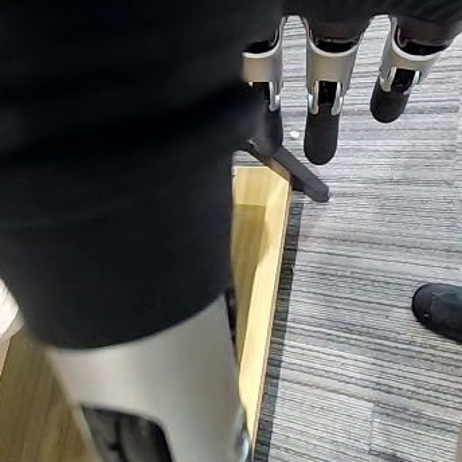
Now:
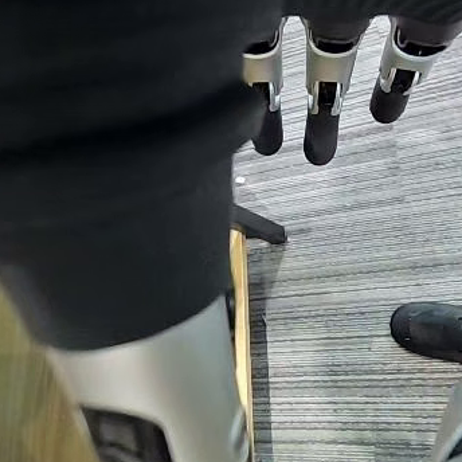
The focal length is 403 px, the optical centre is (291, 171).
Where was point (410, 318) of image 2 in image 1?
[433, 297]
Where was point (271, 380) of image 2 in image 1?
[289, 325]
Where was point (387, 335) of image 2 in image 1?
[407, 307]
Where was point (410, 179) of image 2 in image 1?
out of view
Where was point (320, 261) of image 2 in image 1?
[356, 226]
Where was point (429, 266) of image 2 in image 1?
out of view
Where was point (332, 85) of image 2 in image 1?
on the gripper
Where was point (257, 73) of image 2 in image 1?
on the gripper
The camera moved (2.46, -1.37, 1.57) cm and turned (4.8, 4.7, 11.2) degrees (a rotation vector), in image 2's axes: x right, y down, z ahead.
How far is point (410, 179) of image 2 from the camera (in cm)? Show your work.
In image 1: out of view, so can't triangulate
Depth by eye ~ 56.3 cm
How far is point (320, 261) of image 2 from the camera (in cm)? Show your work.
In image 1: (356, 226)
Lens distortion: small
With the camera's turn undone = (356, 226) rotated by (-4.8, -4.7, -11.2) degrees = (336, 249)
Parallax in x = 336 - 320 = 16 px
Pixels from centre = 336 - 291 = 45 px
Depth = (focal length * move right - pixels from centre * move ahead) / parallax = (403 * 2.46 - 45 * 1.57) / 16 = (991.38 - 70.65) / 16 = 920.73 / 16 = 57.5 cm
